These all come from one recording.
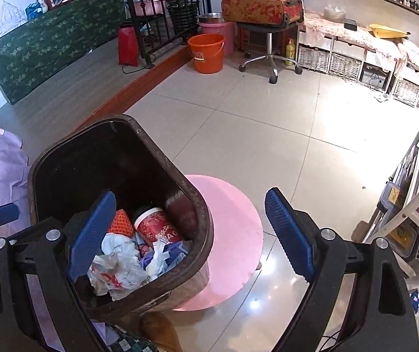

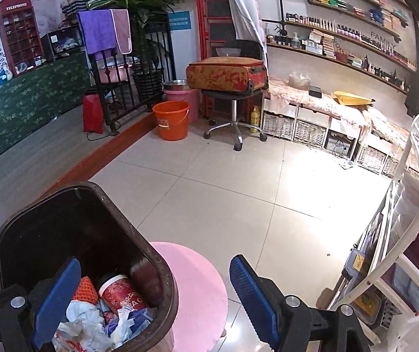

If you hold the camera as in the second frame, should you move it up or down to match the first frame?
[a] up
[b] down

b

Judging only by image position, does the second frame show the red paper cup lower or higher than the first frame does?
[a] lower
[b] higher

a

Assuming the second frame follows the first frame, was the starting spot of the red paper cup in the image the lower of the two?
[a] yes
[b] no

b

